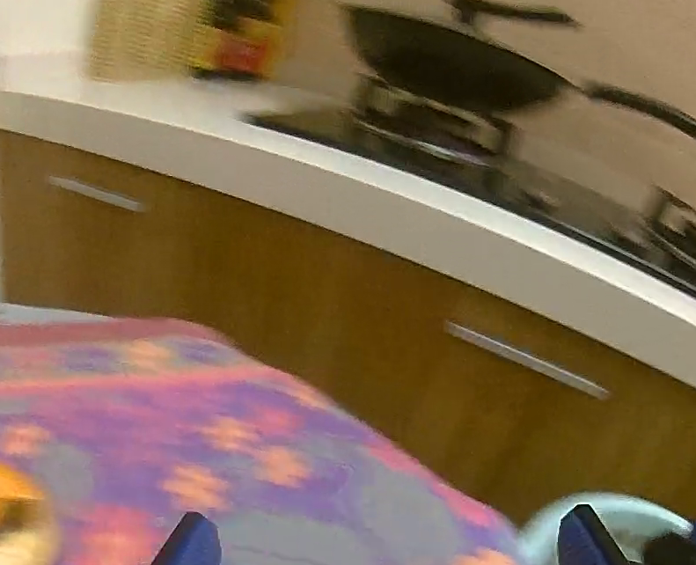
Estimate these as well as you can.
Operator: How far away from the viewer does the white kitchen counter seen at (479, 218) sit, in centimeters? Roughly is fine. Spell it out.
Robot: forty-three centimetres
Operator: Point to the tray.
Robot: not in this picture
Operator: What's the camera's distance to pixel (507, 59), in centimeters? Roughly is fine. Spell it out.
Robot: fifty-six centimetres
